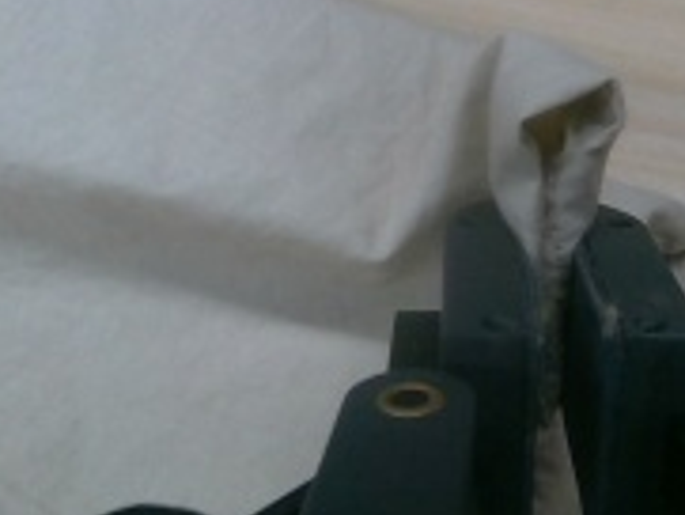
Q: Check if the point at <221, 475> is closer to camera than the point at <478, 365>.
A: no
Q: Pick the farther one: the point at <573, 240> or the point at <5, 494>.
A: the point at <5, 494>
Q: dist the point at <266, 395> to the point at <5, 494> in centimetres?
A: 3.9 cm
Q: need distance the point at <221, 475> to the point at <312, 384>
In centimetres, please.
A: 1.7 cm
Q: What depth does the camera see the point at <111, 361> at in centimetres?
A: 13.1 cm
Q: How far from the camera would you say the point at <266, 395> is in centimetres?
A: 12.3 cm
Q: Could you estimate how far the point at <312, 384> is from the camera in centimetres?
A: 12.2 cm
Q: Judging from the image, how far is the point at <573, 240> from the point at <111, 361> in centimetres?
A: 7.6 cm
